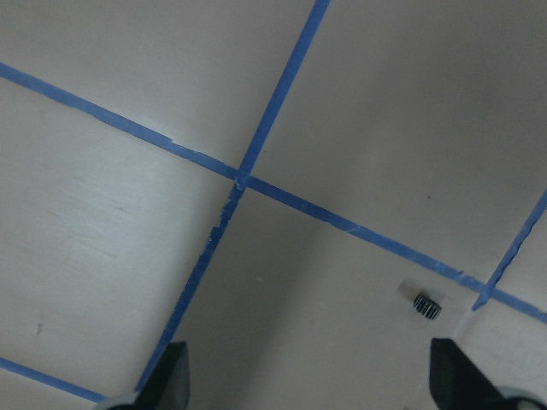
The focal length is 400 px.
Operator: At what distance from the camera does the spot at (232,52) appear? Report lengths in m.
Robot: 0.302 meters
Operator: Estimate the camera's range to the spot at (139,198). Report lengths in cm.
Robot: 32.4 centimeters
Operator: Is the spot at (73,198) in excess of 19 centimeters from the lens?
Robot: Yep
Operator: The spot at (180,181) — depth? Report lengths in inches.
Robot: 12.7 inches
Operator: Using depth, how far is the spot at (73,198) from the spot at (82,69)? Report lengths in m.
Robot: 0.101 meters
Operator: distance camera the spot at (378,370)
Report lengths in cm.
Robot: 37.0 centimeters
